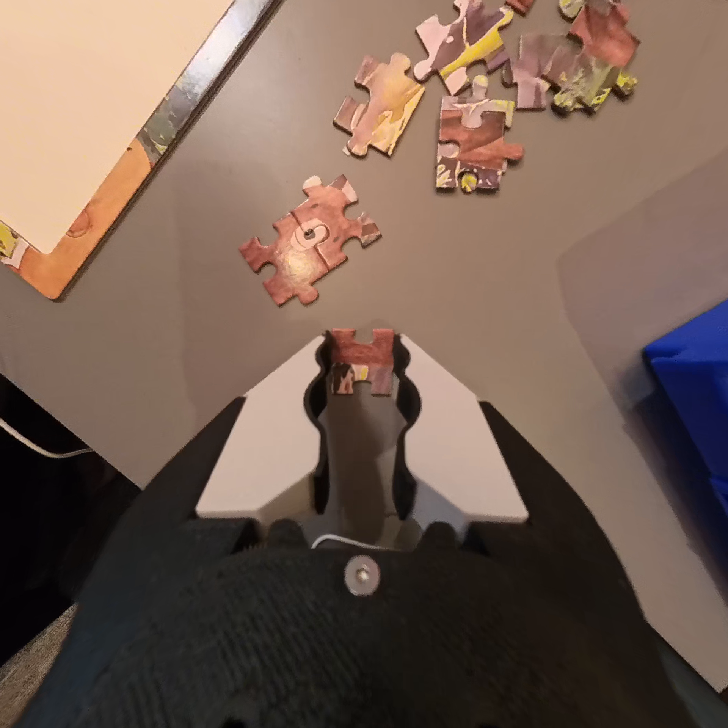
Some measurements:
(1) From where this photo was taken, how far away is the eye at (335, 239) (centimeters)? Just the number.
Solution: 15.0
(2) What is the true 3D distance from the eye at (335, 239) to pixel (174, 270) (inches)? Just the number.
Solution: 3.2
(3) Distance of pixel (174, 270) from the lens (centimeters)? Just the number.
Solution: 15.3
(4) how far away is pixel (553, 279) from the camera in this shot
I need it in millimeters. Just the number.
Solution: 153
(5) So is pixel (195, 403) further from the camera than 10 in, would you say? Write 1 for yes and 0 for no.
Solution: 0
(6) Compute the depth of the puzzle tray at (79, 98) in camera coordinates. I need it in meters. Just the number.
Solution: 0.144
